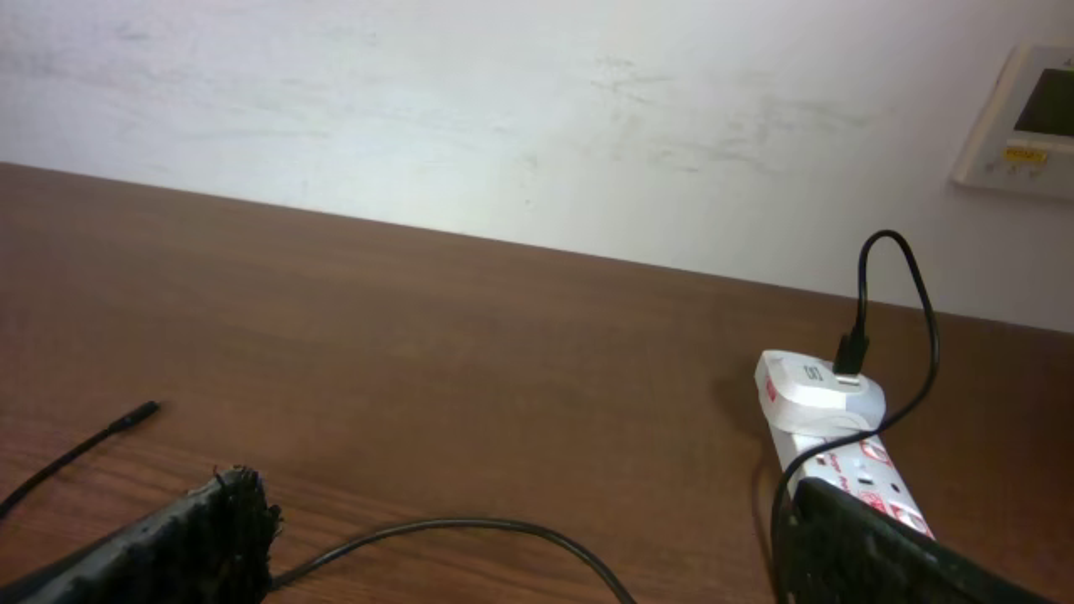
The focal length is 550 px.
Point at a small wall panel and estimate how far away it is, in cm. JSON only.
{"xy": [1024, 118], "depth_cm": 49.6}
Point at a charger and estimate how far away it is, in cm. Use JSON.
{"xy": [819, 396], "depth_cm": 34.0}
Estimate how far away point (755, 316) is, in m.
0.55
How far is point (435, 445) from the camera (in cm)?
34.3
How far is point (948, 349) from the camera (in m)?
0.53
